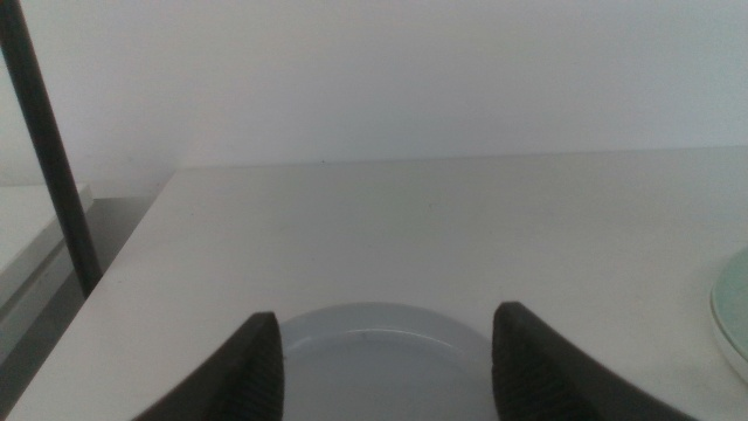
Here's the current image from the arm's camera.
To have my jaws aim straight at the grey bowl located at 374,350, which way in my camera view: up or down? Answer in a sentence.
Nudge it down.
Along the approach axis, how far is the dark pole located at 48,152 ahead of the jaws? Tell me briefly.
29 centimetres more.
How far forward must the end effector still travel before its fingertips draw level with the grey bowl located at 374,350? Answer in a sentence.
It's 20 centimetres.
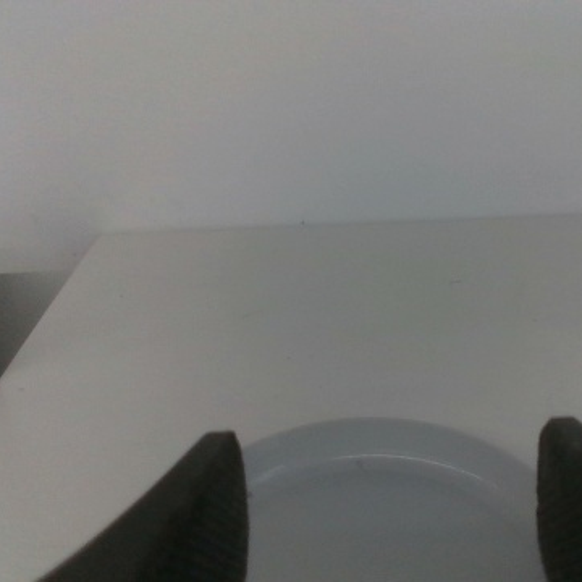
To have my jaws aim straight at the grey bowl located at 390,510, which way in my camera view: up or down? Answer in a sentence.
Nudge it down.
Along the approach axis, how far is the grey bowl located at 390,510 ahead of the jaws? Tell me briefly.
18 centimetres more.
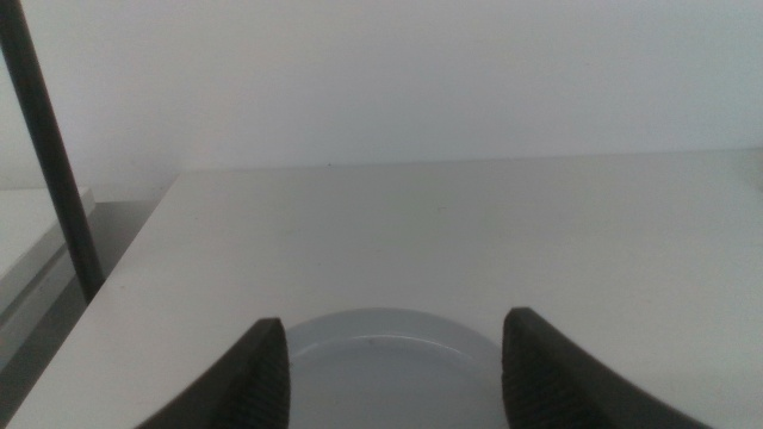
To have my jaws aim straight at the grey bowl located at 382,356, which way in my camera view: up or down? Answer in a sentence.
Nudge it down.
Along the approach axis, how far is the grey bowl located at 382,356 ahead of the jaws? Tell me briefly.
20 centimetres more.
